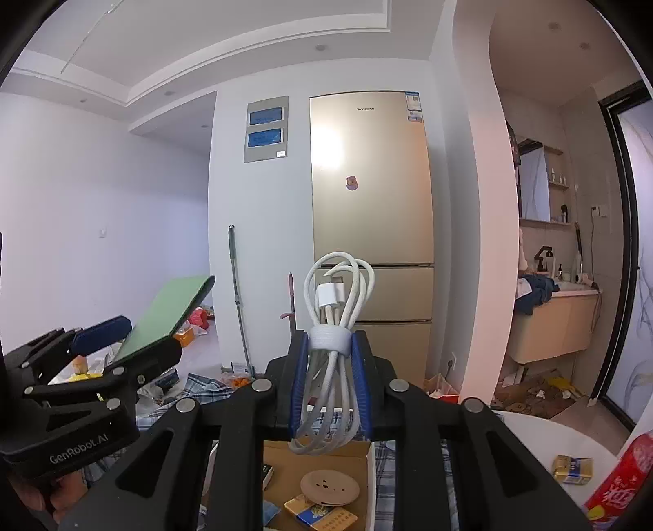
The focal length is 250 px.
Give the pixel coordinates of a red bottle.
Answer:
(616,482)

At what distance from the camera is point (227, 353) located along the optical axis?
72.95 inches

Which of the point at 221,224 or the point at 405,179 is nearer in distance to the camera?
the point at 405,179

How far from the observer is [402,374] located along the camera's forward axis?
3.572 feet

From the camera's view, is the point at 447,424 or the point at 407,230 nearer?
the point at 447,424

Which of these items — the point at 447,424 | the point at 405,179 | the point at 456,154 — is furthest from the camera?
the point at 456,154

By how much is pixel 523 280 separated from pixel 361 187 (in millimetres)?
965

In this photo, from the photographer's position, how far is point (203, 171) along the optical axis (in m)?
3.258

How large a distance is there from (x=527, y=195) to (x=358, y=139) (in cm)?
151.9

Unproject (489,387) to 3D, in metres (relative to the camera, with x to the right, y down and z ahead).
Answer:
(0.943, 0.659, 1.101)

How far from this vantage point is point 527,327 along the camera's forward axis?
1011 millimetres

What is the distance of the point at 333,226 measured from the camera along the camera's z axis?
3.478 ft

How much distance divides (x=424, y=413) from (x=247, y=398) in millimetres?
56

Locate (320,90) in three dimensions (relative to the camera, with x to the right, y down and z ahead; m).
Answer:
(-0.037, -1.300, 1.449)

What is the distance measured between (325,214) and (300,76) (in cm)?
128.8

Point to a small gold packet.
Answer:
(571, 470)

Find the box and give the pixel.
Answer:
(367, 466)

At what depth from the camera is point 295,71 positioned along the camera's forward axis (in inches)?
57.09

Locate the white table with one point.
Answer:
(543, 433)

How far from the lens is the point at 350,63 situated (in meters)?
1.377

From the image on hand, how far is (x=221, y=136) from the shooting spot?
1615 mm
